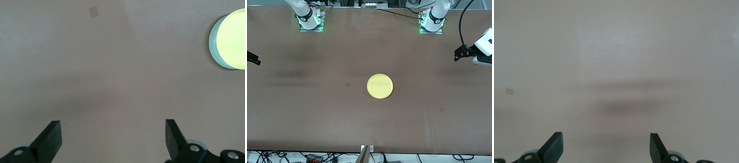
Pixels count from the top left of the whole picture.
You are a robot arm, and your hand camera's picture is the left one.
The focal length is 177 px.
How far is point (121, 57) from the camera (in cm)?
56.1
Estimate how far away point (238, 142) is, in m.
0.598
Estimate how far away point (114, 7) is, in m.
0.545
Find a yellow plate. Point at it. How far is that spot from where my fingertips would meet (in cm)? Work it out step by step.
Where the fingertips would meet: pixel (114, 122), depth: about 16.4 cm
Yellow plate: pixel (243, 38), depth: about 54.8 cm
Ahead = object depth - fingertip depth = 54.8 - 16.4 = 38.4 cm
Right of the fingertips: about 38.0 cm
Down from the fingertips: about -11.8 cm
Straight-line distance = sqrt(ahead^2 + right^2 + down^2) = sqrt(38.4^2 + 38.0^2 + (-11.8)^2) = 55.3 cm
